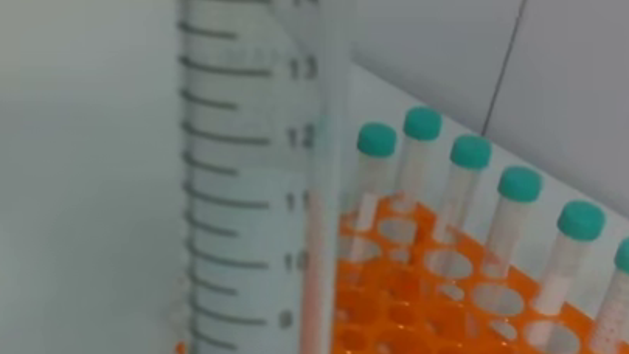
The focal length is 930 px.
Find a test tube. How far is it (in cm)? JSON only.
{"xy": [472, 151], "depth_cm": 50.5}
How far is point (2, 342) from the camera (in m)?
0.52
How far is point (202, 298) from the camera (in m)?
0.10
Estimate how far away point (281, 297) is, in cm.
9.3
